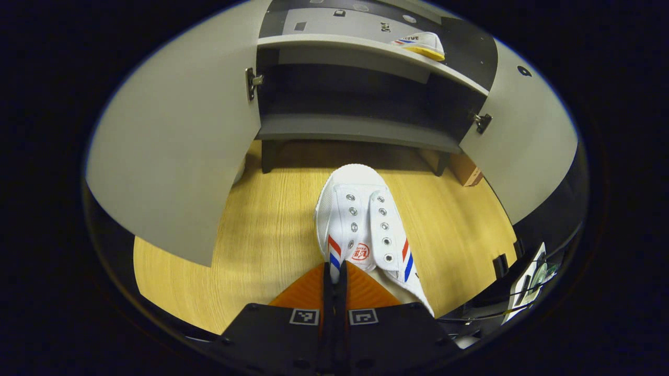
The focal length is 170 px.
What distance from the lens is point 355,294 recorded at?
3.02 inches

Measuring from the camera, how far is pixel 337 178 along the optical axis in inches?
7.11

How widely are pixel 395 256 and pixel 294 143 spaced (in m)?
0.282

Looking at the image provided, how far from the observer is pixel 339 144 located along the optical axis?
0.324 meters

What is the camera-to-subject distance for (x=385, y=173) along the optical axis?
0.289 meters

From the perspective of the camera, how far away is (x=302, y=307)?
0.060 metres

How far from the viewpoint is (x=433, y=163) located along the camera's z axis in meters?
0.330

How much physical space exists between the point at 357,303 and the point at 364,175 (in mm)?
144

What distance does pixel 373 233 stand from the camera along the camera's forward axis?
142mm

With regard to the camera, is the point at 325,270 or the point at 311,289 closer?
the point at 311,289

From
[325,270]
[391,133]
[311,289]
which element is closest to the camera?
[311,289]

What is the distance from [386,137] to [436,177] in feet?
0.537

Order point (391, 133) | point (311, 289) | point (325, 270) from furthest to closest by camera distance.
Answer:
point (391, 133) → point (325, 270) → point (311, 289)

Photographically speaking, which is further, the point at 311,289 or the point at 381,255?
the point at 381,255

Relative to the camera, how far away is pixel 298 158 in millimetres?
287

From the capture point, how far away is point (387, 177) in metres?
0.284

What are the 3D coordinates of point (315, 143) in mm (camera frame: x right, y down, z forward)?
(-36, -105, 320)

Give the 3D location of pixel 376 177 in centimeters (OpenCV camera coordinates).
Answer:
(4.8, -1.5, 18.3)

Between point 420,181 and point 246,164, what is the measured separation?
1.060 ft

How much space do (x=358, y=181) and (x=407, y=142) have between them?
12.9 centimetres

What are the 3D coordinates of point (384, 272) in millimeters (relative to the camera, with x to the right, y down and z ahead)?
(44, 82, 124)

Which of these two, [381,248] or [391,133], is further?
[391,133]

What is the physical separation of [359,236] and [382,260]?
0.033 meters
